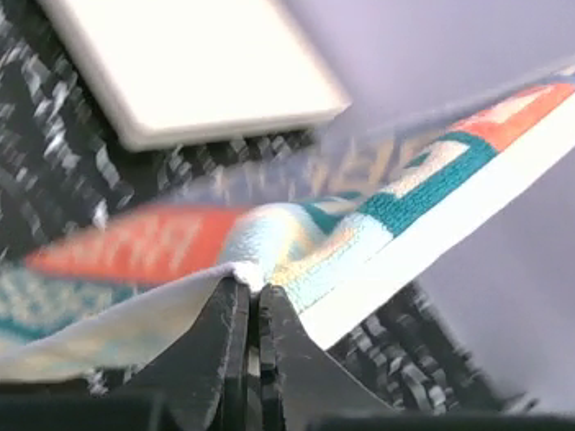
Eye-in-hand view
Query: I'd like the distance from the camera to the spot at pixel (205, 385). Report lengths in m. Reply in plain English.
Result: From where the picture was taken, the spot at pixel (205, 385) is about 0.084 m away.
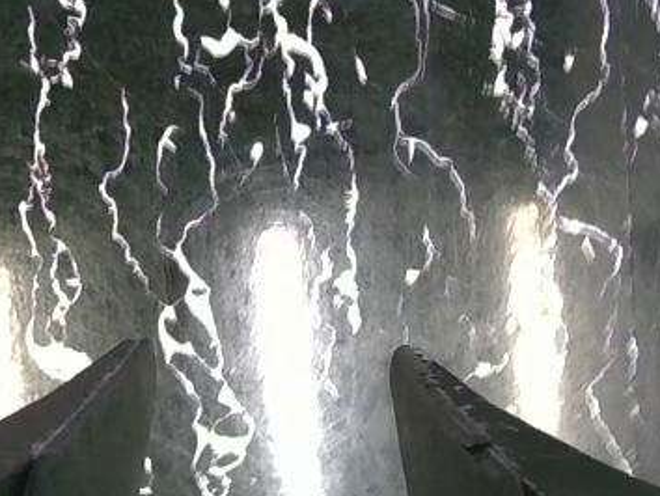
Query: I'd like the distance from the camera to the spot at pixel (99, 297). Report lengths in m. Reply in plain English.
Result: From where the picture was taken, the spot at pixel (99, 297) is about 0.300 m away.
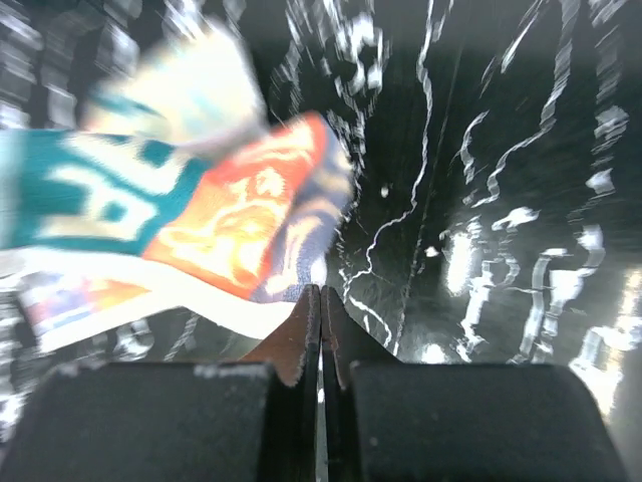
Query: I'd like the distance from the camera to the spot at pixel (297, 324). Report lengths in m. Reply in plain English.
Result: From where the picture was taken, the spot at pixel (297, 324) is about 0.103 m away.
